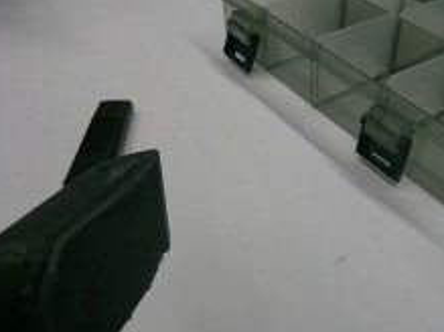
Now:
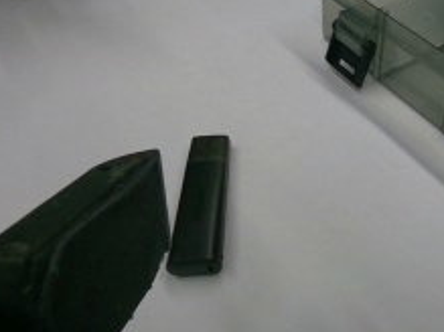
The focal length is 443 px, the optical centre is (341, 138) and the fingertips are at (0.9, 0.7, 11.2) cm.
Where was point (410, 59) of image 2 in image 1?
[296, 54]
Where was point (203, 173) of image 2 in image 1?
[104, 127]
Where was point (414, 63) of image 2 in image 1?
[300, 58]
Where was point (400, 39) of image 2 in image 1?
[277, 30]
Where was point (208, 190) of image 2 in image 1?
[106, 139]
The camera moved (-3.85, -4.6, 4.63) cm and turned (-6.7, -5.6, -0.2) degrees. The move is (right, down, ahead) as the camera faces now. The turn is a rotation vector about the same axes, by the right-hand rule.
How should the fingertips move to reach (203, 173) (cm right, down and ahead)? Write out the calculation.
Match in image 1: (104, 127)
Lens distortion: small
Corrected for the turn = (104, 127) rotated by (6.7, 5.6, 0.2) degrees = (155, 76)
Shift in y = 76 - 173 = -97 px
Pixels from centre = 76 - 138 = -62 px
Depth = (focal length * move down - pixels from centre * move ahead) / shift = (443 * (-4.6) - (-62) * 4.63) / (-97) = (-2037.8 - (-287.06)) / (-97) = -1750.74 / (-97) = 18.0 cm
Right of the camera = (x - centre x) * depth / focal length = (203 - 341) * 18.0 / 443 = -5.6 cm
Down from the camera = (y - centre y) * depth / focal length = (173 - 138) * 18.0 / 443 = 1.4 cm
From the fingertips = (right, down, depth) - fingertips = (-5.6, 1.4, 18.0) - (0.9, 0.7, 11.2) = (-6.5, 0.7, 6.8) cm
If I closed now, would that point be between the fingertips? no
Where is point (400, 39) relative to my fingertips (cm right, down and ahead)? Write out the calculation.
Match in image 1: (277, 30)
Lens distortion: small
Corrected for the turn = (277, 30) rotated by (6.7, 5.6, 0.2) degrees = (320, -26)
Shift in x = 320 - 400 = -80 px
Pixels from centre = 320 - 341 = -21 px
Depth = (focal length * move right - pixels from centre * move ahead) / shift = (443 * (-3.85) - (-21) * 4.63) / (-80) = (-1705.55 - (-97.23)) / (-80) = -1608.32 / (-80) = 20.1 cm
Right of the camera = (x - centre x) * depth / focal length = (400 - 341) * 20.1 / 443 = 2.7 cm
Down from the camera = (y - centre y) * depth / focal length = (39 - 138) * 20.1 / 443 = -4.5 cm
From the fingertips = (right, down, depth) - fingertips = (2.7, -4.5, 20.1) - (0.9, 0.7, 11.2) = (1.8, -5.2, 8.9) cm
If I closed now, would that point be between the fingertips? no
